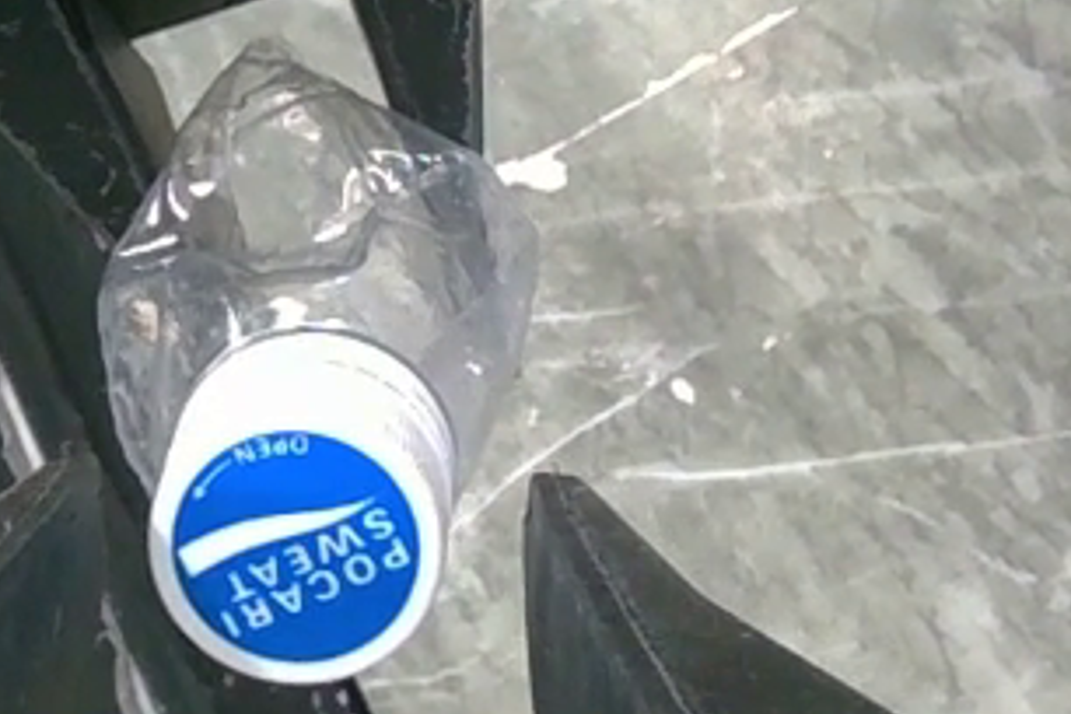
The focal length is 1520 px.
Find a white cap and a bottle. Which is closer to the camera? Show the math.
White cap: at (309, 474), depth ≈ 14.5 cm
Bottle: at (330, 250), depth ≈ 20.2 cm
Depths: 14.5 < 20.2
Closer: white cap
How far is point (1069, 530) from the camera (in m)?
0.420
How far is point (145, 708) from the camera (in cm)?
50.0
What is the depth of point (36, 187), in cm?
52.9
